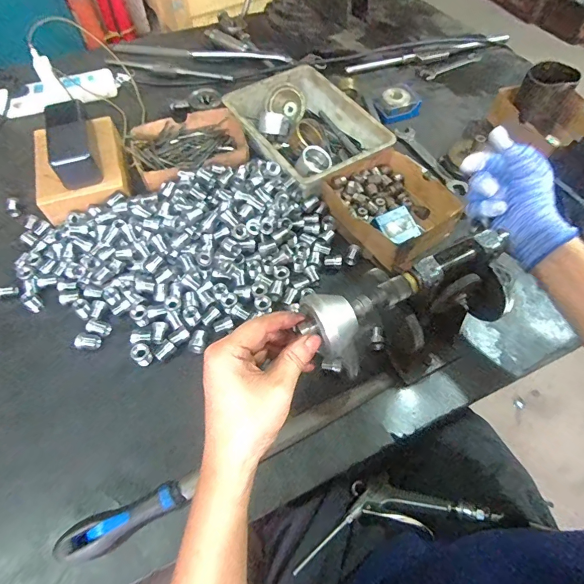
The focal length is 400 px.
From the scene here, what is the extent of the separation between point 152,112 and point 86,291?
43.0cm

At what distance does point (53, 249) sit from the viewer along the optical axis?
55.0cm

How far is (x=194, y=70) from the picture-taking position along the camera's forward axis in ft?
2.684

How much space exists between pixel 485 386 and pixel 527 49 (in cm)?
253.7

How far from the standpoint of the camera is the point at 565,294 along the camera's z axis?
1.305ft

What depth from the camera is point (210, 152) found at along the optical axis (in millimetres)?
644

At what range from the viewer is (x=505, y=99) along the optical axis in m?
0.672

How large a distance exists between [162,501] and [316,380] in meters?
0.191

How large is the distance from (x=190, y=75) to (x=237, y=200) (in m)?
0.420

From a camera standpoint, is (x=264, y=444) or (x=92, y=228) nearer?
(x=264, y=444)

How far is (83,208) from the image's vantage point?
0.574 meters

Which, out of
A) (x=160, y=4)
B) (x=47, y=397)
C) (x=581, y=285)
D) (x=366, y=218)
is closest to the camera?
(x=581, y=285)

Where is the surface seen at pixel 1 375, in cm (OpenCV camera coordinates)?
(-34.3, 9.9, 47.1)

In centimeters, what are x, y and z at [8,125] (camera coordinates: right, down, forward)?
(-52.3, -30.7, 73.7)

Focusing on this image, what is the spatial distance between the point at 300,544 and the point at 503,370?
320 millimetres

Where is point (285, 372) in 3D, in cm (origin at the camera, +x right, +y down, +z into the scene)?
(-0.4, 5.7, 28.4)

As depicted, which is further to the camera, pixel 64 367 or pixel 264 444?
pixel 64 367

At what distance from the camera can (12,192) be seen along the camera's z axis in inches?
25.82

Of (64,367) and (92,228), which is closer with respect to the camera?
(64,367)

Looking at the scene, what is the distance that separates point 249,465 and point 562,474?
1020 millimetres

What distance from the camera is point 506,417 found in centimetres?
104.3

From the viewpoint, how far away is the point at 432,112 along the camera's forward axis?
29.30 inches

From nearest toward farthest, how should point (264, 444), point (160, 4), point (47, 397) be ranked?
1. point (264, 444)
2. point (47, 397)
3. point (160, 4)
